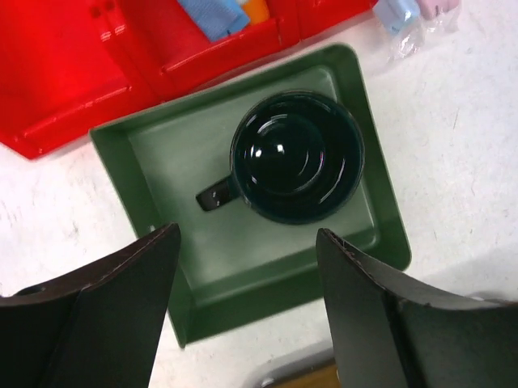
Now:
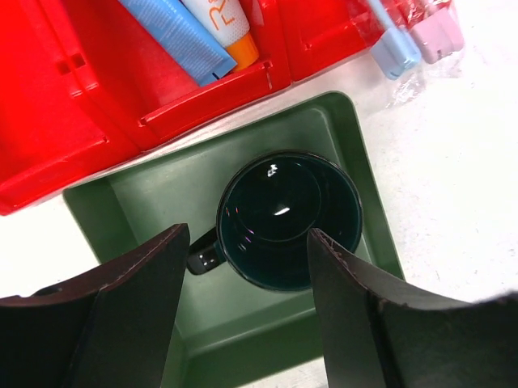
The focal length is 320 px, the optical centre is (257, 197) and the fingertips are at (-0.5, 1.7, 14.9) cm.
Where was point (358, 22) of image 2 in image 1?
out of view
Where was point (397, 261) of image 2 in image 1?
[399, 218]
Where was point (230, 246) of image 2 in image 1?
[241, 182]
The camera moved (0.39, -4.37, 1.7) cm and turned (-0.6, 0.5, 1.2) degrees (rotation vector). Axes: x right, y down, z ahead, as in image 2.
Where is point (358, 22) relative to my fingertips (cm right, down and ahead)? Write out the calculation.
Same point in image 1: out of view, so can't triangulate
Depth ≈ 21.0 cm
Right of the camera ≈ 6.7 cm
Down from the camera ≈ -11.7 cm
From the fingertips = (right, down, depth) - fingertips = (6.7, -11.7, 21.0) - (-0.5, 1.7, 14.9) = (7.2, -13.4, 6.1) cm
Would closing now pinch that exact spot? no
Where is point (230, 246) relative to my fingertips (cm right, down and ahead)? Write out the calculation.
Same point in image 1: (241, 182)
Lens distortion: small
With the camera's turn undone = (241, 182) rotated by (0.6, -0.5, -1.2) degrees = (238, 179)
Disparity in y = 179 - 246 = -67 px
Pixels from centre = 179 - 197 = -18 px
Depth = (focal length × move down - pixels from centre × move ahead) / disparity = (320 × (-4.37) - (-18) × 1.7) / (-67) = (-1398.4 - (-30.6)) / (-67) = -1367.8 / (-67) = 20.4 cm
Right of the camera = (x - centre x) × depth / focal length = (230 - 257) × 20.4 / 320 = -1.7 cm
Down from the camera = (y - centre y) × depth / focal length = (246 - 197) × 20.4 / 320 = 3.1 cm
From the fingertips = (right, down, depth) - fingertips = (-1.7, 3.1, 20.4) - (-0.5, 1.7, 14.9) = (-1.2, 1.4, 5.5) cm
Would closing now pinch that exact spot? no
